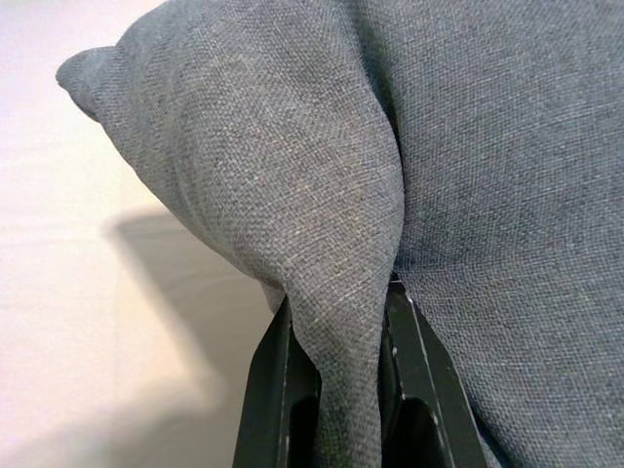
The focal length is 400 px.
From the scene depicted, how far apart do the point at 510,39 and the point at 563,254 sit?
0.162ft

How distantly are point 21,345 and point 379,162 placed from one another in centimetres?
22.4

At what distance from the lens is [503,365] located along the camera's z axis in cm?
8.5

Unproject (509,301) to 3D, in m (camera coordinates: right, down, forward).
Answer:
(0.044, 0.016, 0.090)

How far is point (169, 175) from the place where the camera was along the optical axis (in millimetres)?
102

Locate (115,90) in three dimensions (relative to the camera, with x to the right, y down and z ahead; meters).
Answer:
(-0.063, -0.045, 0.125)

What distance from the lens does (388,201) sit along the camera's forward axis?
7.9 centimetres

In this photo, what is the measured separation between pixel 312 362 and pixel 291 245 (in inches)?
0.81

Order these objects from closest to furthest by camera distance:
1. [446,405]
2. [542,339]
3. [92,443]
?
1. [446,405]
2. [542,339]
3. [92,443]

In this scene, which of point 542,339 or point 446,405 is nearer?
point 446,405

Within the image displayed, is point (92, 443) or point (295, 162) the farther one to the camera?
point (92, 443)

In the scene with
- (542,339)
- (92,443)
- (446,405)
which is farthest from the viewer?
(92,443)

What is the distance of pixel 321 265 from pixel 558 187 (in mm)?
59

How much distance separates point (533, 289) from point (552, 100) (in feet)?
0.137

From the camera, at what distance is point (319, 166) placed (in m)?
0.077

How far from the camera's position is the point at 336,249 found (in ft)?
0.231

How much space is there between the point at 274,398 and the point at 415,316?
3.1cm

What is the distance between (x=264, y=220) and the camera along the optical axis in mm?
74

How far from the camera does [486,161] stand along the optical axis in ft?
0.291

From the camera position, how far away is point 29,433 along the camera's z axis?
0.193 metres

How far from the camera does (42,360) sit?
207mm

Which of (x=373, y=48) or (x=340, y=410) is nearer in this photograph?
(x=340, y=410)

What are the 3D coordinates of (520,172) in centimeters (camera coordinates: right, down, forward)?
(4.6, -1.4, 8.8)
